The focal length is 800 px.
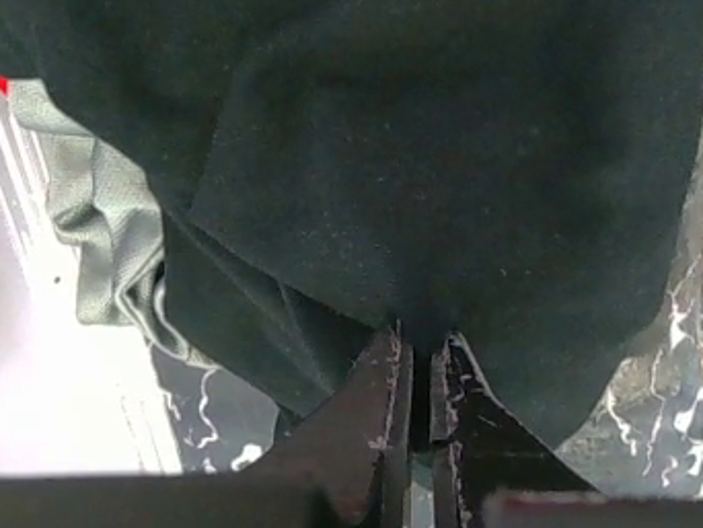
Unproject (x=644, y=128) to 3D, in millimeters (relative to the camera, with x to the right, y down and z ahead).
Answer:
(59, -27, 155)

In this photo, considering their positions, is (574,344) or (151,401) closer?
(574,344)

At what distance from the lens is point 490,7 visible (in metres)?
0.152

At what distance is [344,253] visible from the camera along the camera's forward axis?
160 millimetres

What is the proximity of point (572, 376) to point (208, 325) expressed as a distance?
0.303 ft

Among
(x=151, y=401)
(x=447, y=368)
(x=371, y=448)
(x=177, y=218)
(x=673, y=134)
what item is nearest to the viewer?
(x=371, y=448)

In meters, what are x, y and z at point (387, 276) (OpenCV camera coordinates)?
(0.007, 0.002, 0.159)

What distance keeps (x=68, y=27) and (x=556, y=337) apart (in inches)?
4.68

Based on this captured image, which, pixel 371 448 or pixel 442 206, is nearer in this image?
pixel 371 448

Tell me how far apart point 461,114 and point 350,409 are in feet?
0.254

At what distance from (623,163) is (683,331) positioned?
121 millimetres

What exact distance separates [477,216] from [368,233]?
2.2 cm

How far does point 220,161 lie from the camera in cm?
16.3

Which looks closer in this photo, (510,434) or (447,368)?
(510,434)

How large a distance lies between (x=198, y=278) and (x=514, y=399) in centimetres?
8.5

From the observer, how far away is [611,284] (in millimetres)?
164

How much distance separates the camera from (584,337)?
16.7 cm

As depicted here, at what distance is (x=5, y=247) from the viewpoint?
0.326m

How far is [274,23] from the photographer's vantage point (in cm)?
15.8

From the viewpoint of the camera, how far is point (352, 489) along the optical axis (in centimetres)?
7.5

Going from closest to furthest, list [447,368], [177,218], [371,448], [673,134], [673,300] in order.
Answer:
1. [371,448]
2. [447,368]
3. [673,134]
4. [177,218]
5. [673,300]

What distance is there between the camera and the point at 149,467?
37.7 centimetres

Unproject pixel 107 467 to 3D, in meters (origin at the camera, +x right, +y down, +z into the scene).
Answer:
(-0.111, 0.094, 0.385)
